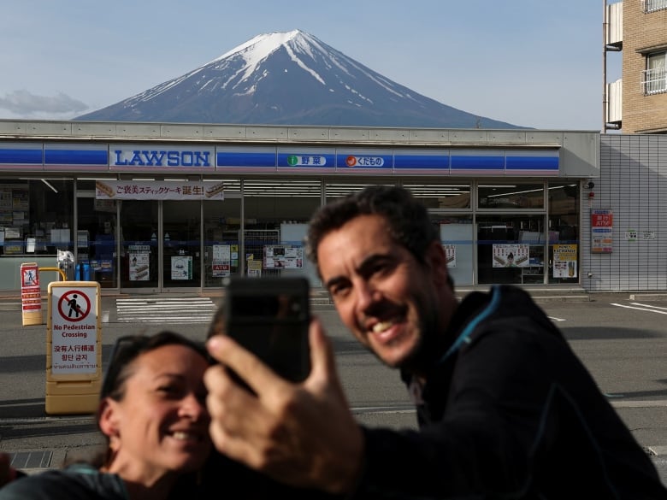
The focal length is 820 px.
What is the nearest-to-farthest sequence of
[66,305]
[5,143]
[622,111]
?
1. [66,305]
2. [5,143]
3. [622,111]

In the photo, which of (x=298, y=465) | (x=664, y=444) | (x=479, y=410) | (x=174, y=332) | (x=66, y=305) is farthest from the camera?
(x=66, y=305)

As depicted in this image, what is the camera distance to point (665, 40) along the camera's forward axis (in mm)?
28234

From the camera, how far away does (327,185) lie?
21.3 metres

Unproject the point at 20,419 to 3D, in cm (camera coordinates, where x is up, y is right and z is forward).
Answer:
(-162, -300, 786)

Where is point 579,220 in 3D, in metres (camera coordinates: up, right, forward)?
(0.80, 6.57, 21.95)

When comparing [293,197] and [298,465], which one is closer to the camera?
[298,465]

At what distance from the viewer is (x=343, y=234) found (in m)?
1.63

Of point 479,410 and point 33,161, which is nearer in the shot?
point 479,410

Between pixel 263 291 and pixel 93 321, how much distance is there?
25.7ft

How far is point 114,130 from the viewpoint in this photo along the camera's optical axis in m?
20.4

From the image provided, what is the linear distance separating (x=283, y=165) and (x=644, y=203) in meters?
9.88

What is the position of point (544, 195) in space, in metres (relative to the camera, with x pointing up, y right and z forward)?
(1.46, 5.63, 21.95)

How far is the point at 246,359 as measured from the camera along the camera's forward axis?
102 cm

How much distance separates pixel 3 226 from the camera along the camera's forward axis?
66.5 feet

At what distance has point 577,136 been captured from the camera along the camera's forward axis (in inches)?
862

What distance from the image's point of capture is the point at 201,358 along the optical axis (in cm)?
196

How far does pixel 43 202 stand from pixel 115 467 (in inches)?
775

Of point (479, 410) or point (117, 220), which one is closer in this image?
point (479, 410)

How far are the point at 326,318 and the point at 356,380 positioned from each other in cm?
683

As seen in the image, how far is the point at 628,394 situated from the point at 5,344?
9.22m

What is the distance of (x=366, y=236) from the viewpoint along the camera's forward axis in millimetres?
1626

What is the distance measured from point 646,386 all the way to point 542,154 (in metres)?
13.0
